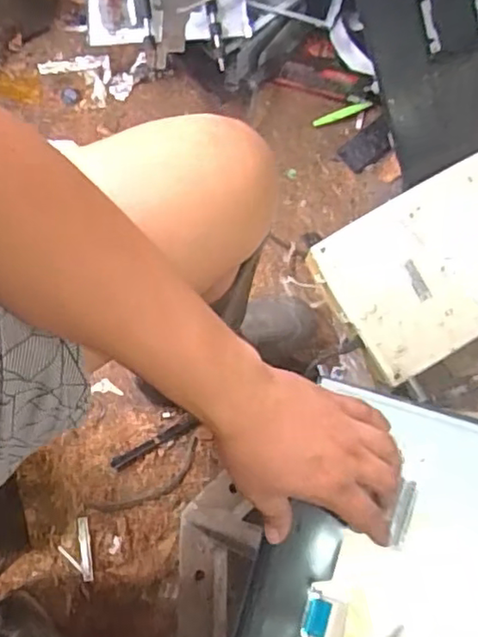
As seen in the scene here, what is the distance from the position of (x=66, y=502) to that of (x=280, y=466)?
19.23 inches

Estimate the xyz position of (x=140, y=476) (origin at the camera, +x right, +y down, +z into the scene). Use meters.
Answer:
(-0.132, 0.212, 0.793)

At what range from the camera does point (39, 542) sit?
753 millimetres

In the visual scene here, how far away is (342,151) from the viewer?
3.141 feet

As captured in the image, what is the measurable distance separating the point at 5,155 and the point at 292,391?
0.721ft

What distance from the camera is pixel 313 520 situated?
0.454m

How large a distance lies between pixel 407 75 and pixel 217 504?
2.087 ft

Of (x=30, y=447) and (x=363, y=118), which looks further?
(x=363, y=118)

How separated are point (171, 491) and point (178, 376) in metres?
0.499

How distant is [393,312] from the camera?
84.4 centimetres

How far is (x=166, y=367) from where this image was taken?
1.124 feet

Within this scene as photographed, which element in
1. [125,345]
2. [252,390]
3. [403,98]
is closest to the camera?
[125,345]

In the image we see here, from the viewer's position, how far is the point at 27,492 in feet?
2.528

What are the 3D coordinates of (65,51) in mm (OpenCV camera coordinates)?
(-260, -391, 904)

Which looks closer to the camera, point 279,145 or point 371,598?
point 371,598

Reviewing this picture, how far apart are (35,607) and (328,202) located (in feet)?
2.255

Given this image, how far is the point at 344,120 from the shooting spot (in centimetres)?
96.6

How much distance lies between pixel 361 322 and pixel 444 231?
6.70 inches

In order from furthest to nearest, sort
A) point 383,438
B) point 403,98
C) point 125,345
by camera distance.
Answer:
1. point 403,98
2. point 383,438
3. point 125,345

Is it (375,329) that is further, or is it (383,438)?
(375,329)

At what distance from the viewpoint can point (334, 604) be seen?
44.6 centimetres

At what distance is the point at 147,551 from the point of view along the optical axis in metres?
0.764

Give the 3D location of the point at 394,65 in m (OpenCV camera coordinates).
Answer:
(0.201, -0.341, 0.922)
